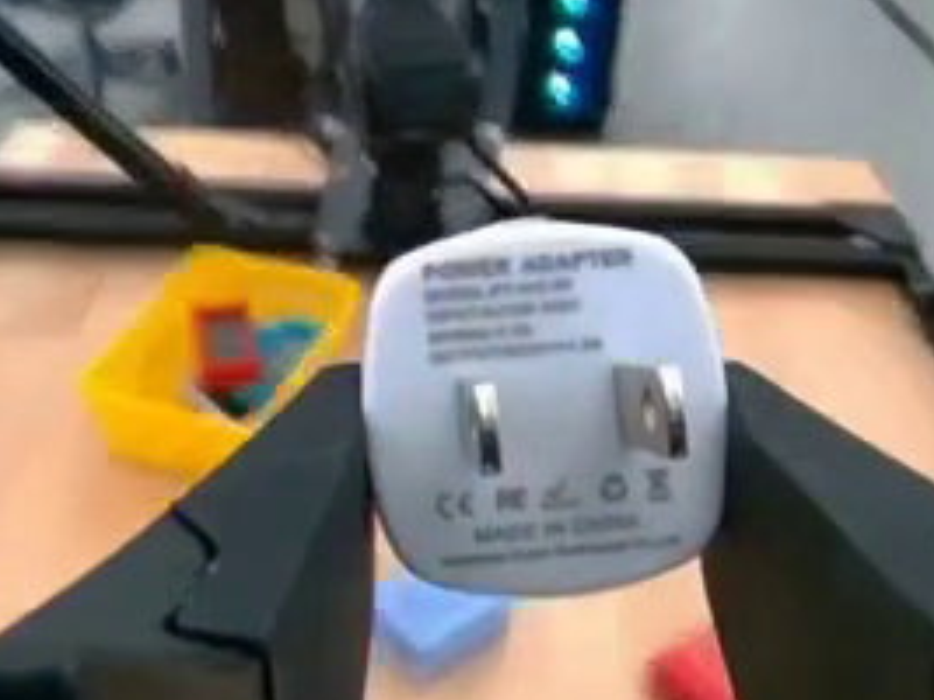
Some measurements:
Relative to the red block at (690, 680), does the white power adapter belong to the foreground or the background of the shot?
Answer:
the foreground
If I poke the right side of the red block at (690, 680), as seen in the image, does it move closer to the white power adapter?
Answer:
yes
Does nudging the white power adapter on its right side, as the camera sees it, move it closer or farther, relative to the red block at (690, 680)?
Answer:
farther
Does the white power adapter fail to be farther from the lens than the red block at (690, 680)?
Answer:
yes
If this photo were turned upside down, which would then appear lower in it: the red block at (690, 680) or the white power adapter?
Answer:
the white power adapter
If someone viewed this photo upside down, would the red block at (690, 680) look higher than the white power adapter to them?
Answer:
yes
